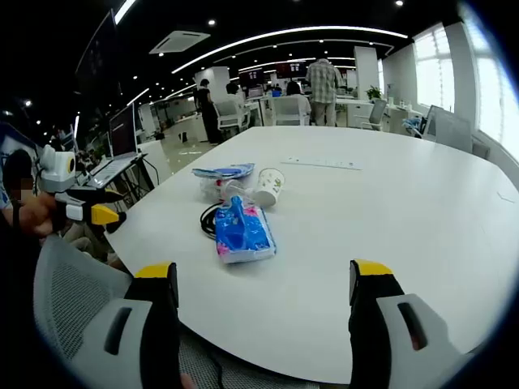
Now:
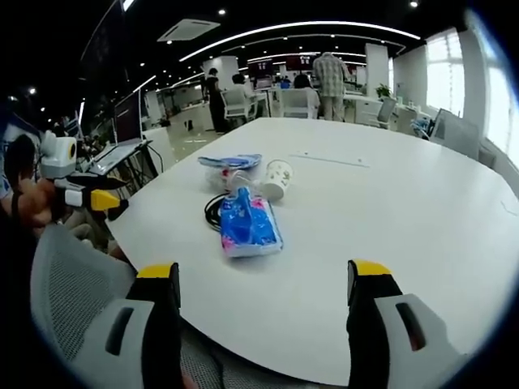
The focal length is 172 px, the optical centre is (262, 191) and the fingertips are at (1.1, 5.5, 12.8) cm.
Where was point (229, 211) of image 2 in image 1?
[223, 219]
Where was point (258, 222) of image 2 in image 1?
[251, 228]
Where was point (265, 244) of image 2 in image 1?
[259, 249]
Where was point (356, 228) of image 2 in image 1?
[350, 230]
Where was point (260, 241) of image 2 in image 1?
[254, 247]
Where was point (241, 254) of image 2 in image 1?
[235, 259]
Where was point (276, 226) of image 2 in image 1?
[270, 232]
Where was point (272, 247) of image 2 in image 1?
[265, 252]
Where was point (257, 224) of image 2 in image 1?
[250, 230]
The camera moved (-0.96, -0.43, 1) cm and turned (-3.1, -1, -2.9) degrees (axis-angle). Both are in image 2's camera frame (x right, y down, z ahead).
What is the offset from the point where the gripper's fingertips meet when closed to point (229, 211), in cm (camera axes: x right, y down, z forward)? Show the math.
In image 1: (223, 219)
Lens distortion: small
Without the rotation = (223, 219) rotated by (3.1, 1, 2.9) degrees = (225, 208)
Parallax in x = 225 − 229 = -4 px, too small to triangulate
Depth by eye ≈ 33.0 cm
Right of the camera = (x − centre x) × depth ÷ focal length = (229 − 262) × 33.0 ÷ 172 = -6.3 cm
Down from the camera = (y − centre y) × depth ÷ focal length = (211 − 191) × 33.0 ÷ 172 = 3.8 cm
From the fingertips = (right, down, depth) − fingertips = (-6.3, 3.8, 33.0) − (1.1, 5.5, 12.8) = (-7.4, -1.7, 20.2) cm
Between the fingers? no
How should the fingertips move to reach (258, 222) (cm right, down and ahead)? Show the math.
In image 1: (251, 228)
Lens distortion: small
Without the rotation = (251, 228) rotated by (3.1, 1, 2.9) degrees = (253, 218)
Parallax in x = 253 − 258 = -5 px, too small to triangulate
Depth by eye ≈ 29.3 cm
Right of the camera = (x − centre x) × depth ÷ focal length = (258 − 262) × 29.3 ÷ 172 = -0.7 cm
Down from the camera = (y − centre y) × depth ÷ focal length = (222 − 191) × 29.3 ÷ 172 = 5.3 cm
From the fingertips = (right, down, depth) − fingertips = (-0.7, 5.3, 29.3) − (1.1, 5.5, 12.8) = (-1.8, -0.2, 16.5) cm
Between the fingers? no
